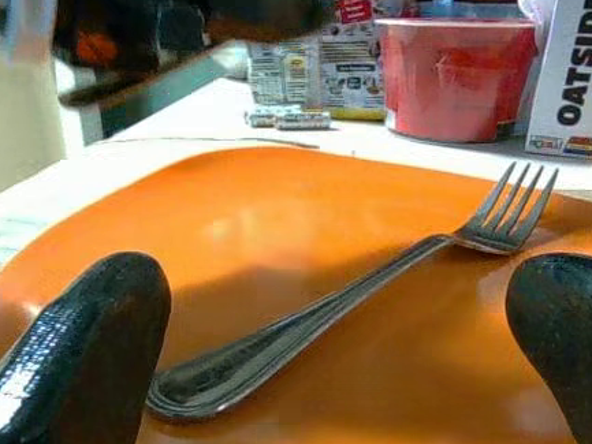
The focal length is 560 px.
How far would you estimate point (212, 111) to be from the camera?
1.687 feet

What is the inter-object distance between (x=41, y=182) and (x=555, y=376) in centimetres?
27.3

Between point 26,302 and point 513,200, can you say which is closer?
point 26,302

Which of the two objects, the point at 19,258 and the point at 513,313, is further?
the point at 19,258

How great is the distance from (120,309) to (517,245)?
161 millimetres

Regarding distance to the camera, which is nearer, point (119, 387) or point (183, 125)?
point (119, 387)

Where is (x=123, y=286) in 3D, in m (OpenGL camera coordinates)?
(-0.026, -0.010, -0.082)

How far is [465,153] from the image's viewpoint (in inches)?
14.76

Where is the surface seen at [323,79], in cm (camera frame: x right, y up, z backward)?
(2.4, 12.2, -47.9)

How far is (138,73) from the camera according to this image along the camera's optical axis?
16.6cm

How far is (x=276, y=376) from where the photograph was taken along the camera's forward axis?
0.137 m

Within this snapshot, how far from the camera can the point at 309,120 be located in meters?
0.446

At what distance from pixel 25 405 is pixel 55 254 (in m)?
0.136

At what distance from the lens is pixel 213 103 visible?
0.556m

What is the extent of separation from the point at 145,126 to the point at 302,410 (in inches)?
14.00

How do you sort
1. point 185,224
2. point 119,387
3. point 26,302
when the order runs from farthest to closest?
point 185,224
point 26,302
point 119,387

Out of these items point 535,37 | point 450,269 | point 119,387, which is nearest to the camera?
point 119,387

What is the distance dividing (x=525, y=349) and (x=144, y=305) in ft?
0.221

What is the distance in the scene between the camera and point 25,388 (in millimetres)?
61

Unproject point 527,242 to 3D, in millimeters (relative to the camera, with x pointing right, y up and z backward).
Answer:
(87, -8, -206)

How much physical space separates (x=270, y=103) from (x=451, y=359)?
15.54 inches

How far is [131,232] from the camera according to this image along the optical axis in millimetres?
211

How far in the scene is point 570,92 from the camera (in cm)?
34.8
